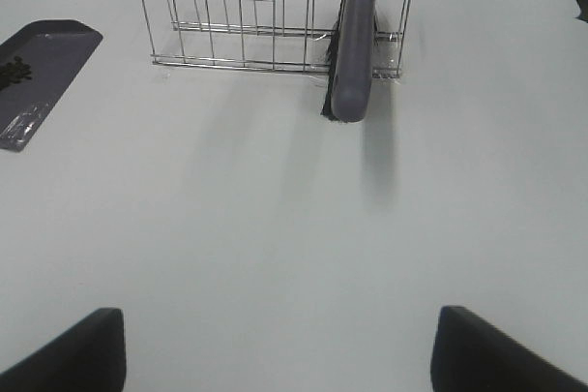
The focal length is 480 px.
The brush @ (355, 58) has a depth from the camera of fourteen inches.
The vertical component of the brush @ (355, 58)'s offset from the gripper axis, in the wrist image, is two inches up.
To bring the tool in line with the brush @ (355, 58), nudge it right.
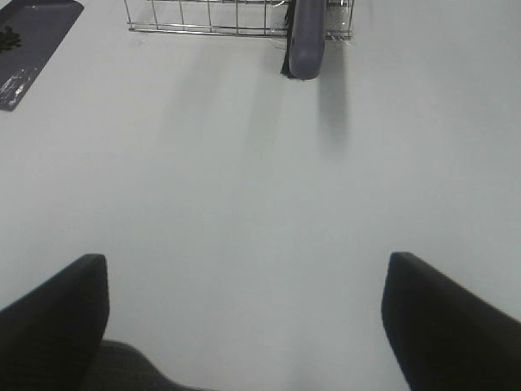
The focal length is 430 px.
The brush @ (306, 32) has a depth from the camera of fourteen inches.
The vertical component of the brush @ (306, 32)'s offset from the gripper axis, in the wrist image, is two inches up.
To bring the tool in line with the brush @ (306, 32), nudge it right.
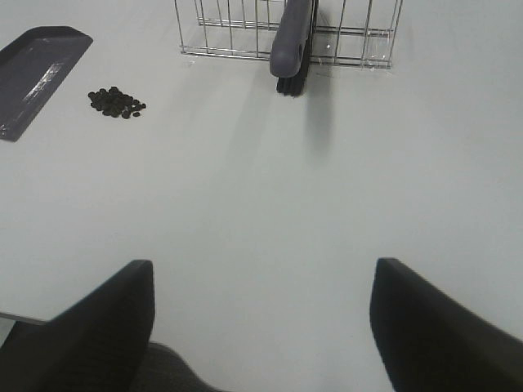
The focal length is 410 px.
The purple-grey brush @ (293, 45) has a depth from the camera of fourteen inches.
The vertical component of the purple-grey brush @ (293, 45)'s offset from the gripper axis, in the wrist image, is two inches up.
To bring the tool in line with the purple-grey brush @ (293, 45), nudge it right.
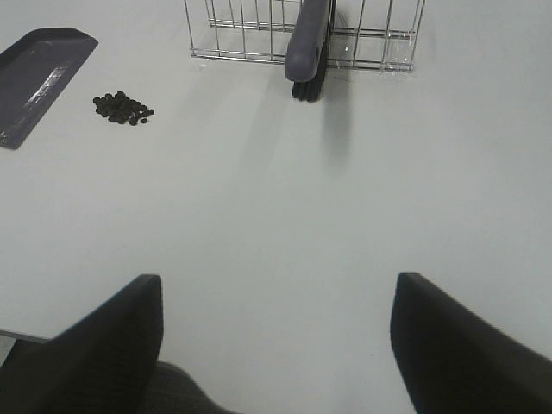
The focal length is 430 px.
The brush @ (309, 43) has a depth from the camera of fourteen inches.
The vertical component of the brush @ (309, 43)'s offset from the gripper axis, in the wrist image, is two inches up.
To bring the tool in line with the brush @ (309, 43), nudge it right.
